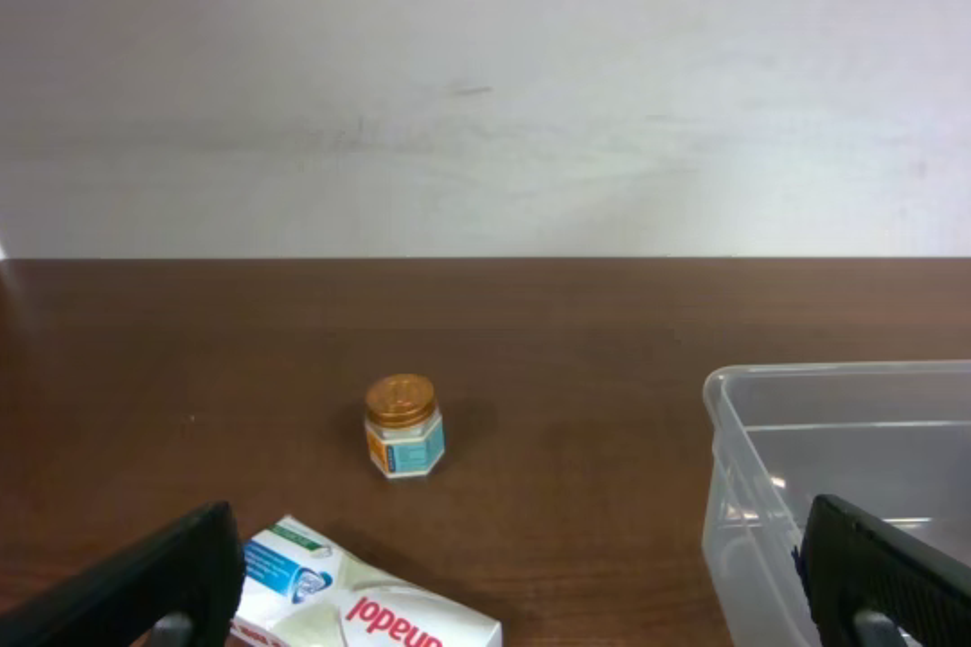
1. need width of the jar at (403, 416)
~0.042 metres
2. Please report the distance between the lens and the container at (953, 443).
~0.288 metres
3. Is the white toothpaste box at (322, 601) farther from the camera than the jar at (403, 416), or is it the other way around?
The jar
4. What's the straight distance from the white toothpaste box at (322, 601) over to the container at (953, 443)?
~0.305 metres
